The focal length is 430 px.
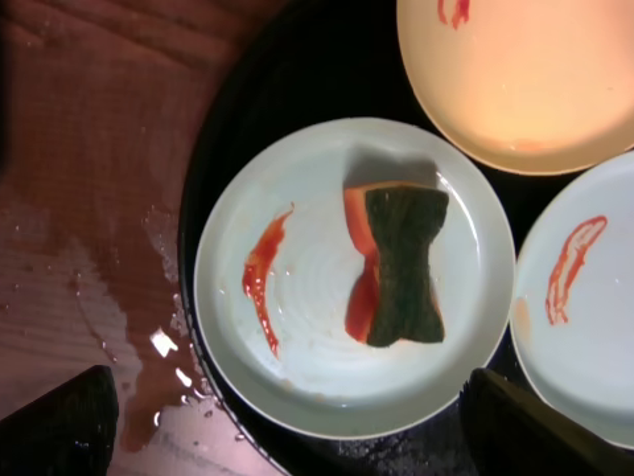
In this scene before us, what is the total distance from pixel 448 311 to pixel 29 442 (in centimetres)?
24.6

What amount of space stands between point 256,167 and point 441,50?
11.9 cm

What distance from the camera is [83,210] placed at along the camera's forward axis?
238mm

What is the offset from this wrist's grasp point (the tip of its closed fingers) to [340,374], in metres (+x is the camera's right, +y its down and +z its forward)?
(0.021, 0.051, 0.174)

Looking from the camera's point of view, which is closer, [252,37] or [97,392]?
[97,392]

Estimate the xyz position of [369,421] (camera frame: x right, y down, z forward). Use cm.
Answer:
(3.1, 11.2, 26.4)

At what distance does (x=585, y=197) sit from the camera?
265 millimetres

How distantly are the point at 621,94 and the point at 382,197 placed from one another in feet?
0.514

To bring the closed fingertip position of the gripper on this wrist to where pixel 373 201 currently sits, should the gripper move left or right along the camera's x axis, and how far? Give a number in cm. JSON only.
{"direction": "right", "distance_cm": 3.6}

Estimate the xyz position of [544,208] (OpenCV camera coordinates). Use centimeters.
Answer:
(13.9, -1.8, 27.2)

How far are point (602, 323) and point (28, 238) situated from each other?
1.167 ft

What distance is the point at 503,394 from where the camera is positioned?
0.266ft

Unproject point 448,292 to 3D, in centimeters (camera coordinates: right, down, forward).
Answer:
(8.1, 3.4, 27.2)

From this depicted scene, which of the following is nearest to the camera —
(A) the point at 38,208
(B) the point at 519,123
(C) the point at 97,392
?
(C) the point at 97,392

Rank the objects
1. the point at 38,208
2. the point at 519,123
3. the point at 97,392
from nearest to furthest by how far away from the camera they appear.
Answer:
the point at 97,392
the point at 38,208
the point at 519,123

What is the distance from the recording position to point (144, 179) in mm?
240

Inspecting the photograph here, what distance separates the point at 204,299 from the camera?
0.239m

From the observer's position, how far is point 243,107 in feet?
0.786

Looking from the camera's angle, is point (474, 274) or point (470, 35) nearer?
point (470, 35)

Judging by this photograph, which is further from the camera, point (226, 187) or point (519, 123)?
point (519, 123)

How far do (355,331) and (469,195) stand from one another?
105 mm

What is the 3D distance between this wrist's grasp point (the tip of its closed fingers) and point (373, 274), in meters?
0.162

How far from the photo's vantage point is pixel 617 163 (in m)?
0.257

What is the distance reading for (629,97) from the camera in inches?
10.08

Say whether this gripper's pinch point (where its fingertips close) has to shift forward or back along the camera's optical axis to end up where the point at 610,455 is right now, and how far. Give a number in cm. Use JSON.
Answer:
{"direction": "back", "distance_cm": 3.3}

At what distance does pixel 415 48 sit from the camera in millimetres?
231

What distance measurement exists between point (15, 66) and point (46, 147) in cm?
4.5
